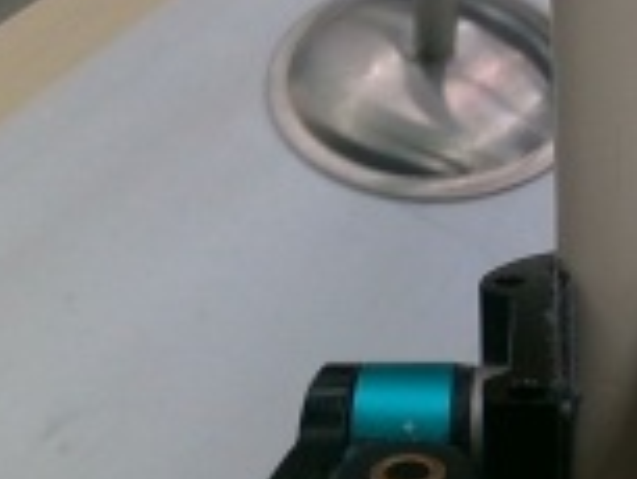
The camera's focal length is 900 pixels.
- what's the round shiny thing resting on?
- a pale, whitish surface
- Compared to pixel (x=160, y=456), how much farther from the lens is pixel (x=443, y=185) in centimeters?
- Approx. 5.8 cm.
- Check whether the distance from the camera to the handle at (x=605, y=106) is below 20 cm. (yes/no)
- Yes.
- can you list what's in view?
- a round shiny metal object with a stem, a pale surface, a tan strip in the corner, and black and teal gripper parts.
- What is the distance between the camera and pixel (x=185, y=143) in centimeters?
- Approx. 40.3 cm.
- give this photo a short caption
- wrist view of a round metal object
